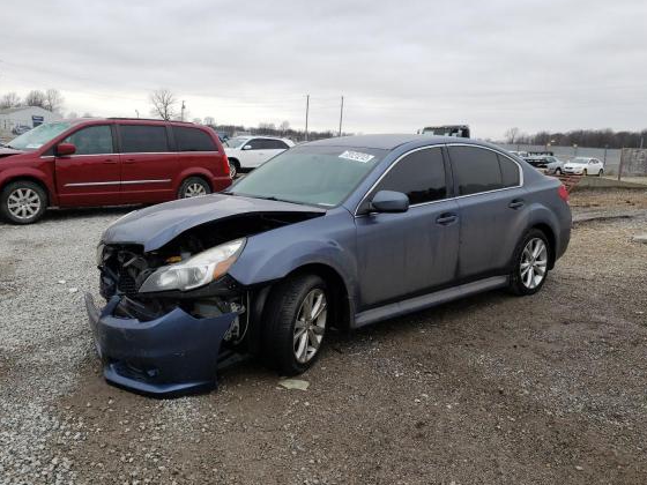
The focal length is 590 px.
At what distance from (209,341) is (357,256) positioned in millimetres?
1251

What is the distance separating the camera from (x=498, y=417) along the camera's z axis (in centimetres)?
348

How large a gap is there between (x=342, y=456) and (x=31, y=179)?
27.5 ft

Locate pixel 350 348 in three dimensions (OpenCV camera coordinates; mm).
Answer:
(205, 796, 4433)

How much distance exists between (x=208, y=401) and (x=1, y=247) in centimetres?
561

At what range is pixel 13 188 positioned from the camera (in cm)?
943

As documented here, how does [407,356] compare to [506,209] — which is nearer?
[407,356]

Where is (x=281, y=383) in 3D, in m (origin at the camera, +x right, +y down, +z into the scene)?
(-0.27, 0.90, 3.77)

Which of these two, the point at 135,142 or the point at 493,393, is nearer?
the point at 493,393

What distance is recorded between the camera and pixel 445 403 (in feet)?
11.9

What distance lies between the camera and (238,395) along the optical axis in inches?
141

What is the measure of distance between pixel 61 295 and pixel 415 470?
403 cm

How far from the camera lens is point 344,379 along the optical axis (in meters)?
3.90

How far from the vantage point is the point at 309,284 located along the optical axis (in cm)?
379

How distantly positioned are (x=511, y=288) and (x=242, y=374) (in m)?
3.11

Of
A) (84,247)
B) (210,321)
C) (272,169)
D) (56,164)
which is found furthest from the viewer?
(56,164)

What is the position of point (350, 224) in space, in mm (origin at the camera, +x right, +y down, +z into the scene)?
(192, -126, 4160)

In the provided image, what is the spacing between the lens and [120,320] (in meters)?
3.51

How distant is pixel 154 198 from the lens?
427 inches

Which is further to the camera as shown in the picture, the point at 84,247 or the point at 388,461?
the point at 84,247

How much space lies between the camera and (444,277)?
16.0 ft

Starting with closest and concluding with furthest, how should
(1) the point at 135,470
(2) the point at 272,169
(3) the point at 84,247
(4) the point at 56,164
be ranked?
(1) the point at 135,470
(2) the point at 272,169
(3) the point at 84,247
(4) the point at 56,164

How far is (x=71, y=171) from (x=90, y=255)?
312cm
